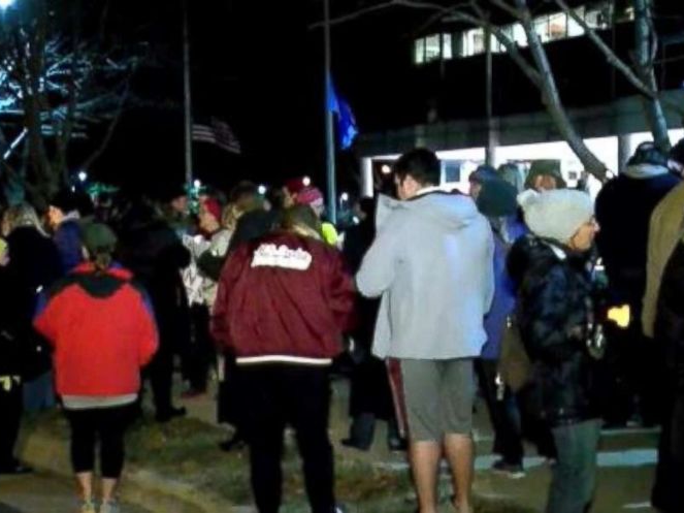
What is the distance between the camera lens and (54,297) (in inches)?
355

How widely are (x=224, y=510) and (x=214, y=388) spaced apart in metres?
5.05

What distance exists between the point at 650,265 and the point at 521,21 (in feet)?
21.0

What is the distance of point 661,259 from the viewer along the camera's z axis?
7.30 meters

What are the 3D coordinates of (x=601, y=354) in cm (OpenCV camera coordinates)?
(110, 41, 677)

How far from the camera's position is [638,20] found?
1390 centimetres

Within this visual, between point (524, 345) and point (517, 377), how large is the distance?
19 centimetres

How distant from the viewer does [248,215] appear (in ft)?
34.0

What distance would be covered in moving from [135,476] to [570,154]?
2994 cm

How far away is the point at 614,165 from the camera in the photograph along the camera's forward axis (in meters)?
38.8

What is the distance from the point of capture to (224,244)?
465 inches

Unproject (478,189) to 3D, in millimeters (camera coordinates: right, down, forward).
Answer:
(821, -404, 9677)

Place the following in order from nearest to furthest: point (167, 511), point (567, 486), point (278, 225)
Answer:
point (567, 486) < point (278, 225) < point (167, 511)

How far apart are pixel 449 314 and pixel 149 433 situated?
15.5 ft

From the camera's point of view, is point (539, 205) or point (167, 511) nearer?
point (539, 205)

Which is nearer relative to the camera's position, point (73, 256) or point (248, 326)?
point (248, 326)

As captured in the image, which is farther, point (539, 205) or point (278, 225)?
point (278, 225)

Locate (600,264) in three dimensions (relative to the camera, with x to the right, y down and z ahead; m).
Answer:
(1.63, 0.05, 10.13)

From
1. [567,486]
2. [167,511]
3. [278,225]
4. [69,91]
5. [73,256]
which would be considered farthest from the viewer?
[69,91]

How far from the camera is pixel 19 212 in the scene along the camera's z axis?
12.3 m

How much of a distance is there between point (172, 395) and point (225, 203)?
6.51 feet

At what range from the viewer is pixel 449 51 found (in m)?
50.4

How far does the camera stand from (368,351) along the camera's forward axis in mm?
10218
